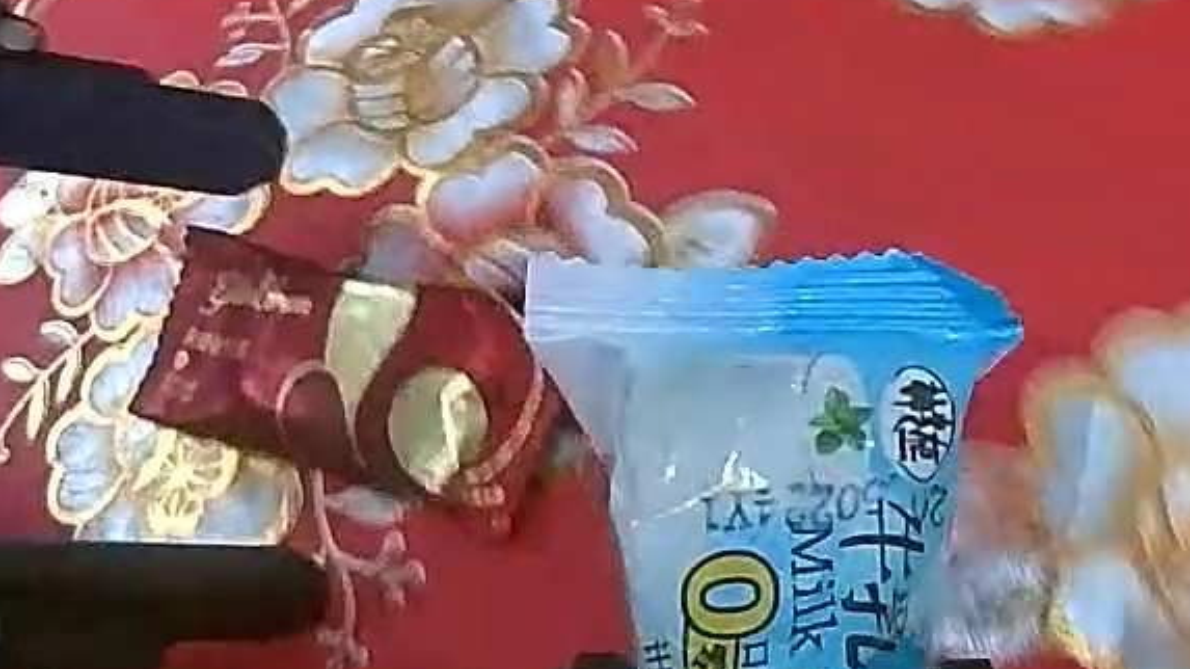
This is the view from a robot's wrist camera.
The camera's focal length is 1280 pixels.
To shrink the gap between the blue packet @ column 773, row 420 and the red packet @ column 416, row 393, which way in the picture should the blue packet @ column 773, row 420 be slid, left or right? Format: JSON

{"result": "left"}

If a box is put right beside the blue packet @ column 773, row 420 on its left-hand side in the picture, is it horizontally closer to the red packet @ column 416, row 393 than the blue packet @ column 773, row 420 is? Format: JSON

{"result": "yes"}

